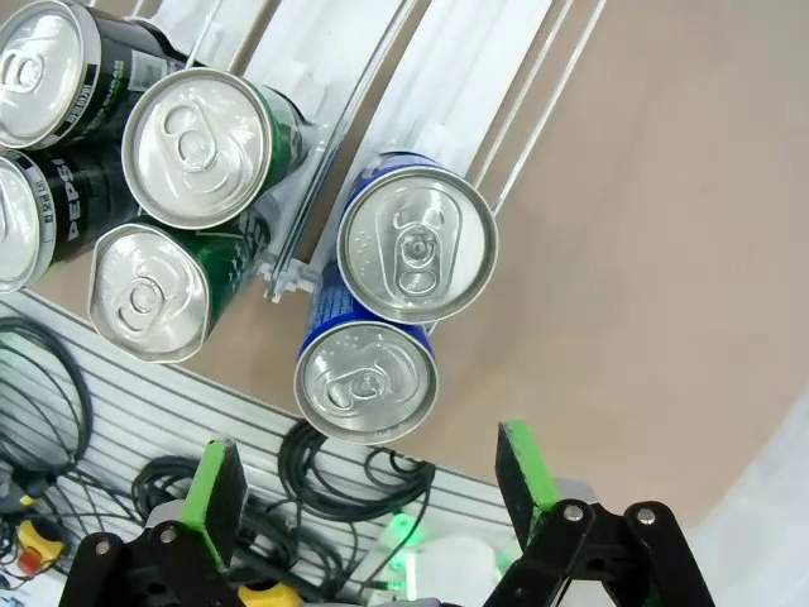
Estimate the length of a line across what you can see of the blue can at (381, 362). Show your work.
Real size ≈ 4.8 cm
Edge pixels: (304, 341), (436, 377)
Size in pixels = sqrt((436 - 304)^2 + (377 - 341)^2) = 137 px
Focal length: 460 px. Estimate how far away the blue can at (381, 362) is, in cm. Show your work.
Depth = focal length * real size / size in pixels = 460 * 4.8 / 137 = 16.1 cm
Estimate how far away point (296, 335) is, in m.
0.306
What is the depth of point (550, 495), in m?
0.103
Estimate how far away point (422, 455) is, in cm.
35.2
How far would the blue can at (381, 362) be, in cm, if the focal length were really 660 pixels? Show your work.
Depth = focal length * real size / size in pixels = 660 * 4.8 / 137 = 23.1 cm
